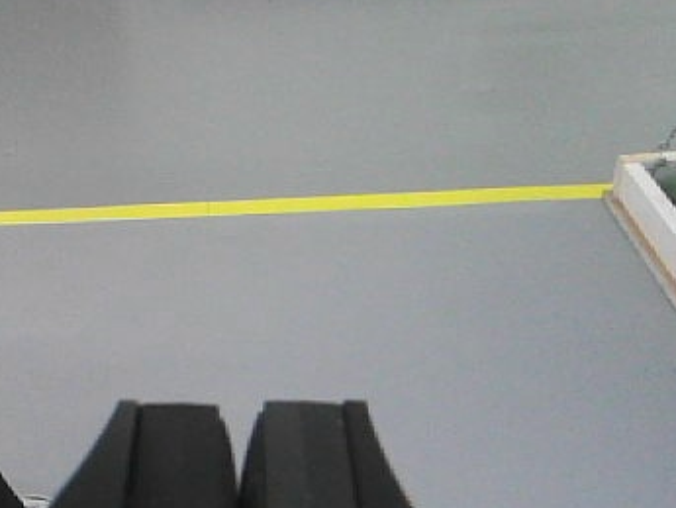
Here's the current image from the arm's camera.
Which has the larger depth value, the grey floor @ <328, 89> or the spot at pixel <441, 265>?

The grey floor @ <328, 89>.

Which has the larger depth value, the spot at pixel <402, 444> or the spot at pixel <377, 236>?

The spot at pixel <377, 236>.

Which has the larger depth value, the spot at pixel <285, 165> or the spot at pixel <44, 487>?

The spot at pixel <285, 165>.

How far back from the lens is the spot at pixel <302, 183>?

1.98 meters.

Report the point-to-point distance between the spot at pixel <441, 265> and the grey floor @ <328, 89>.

0.79 meters.

